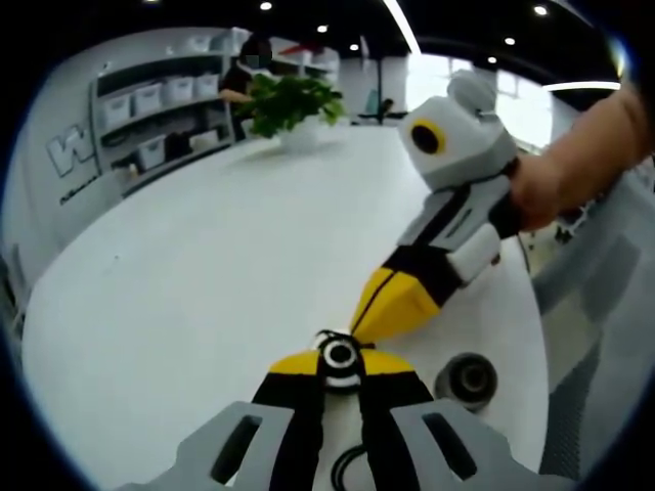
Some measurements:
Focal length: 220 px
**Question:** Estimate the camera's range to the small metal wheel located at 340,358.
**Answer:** 116 mm

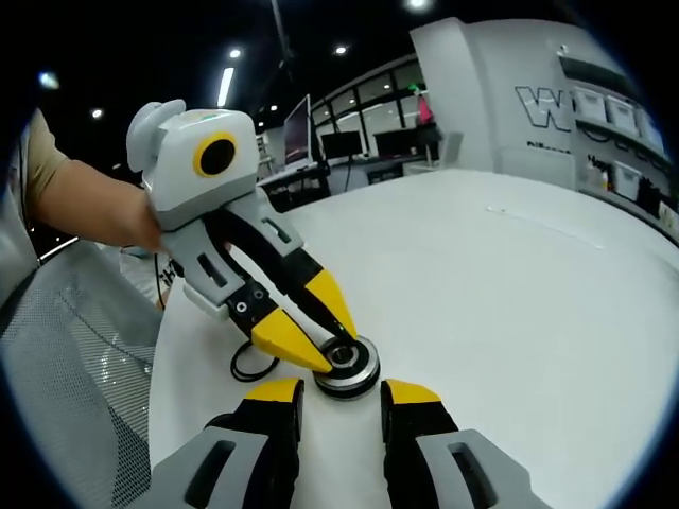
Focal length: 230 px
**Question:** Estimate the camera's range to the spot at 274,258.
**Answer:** 139 mm

